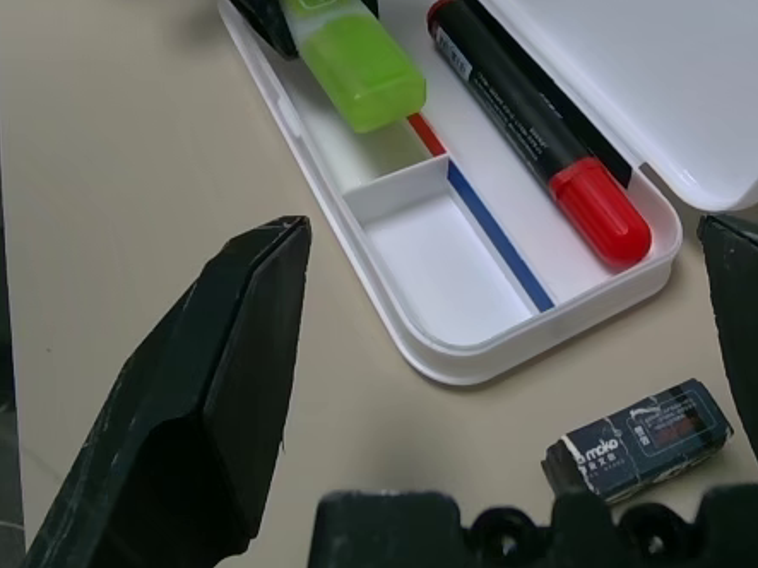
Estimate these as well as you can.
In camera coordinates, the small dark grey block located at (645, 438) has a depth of 6 inches.
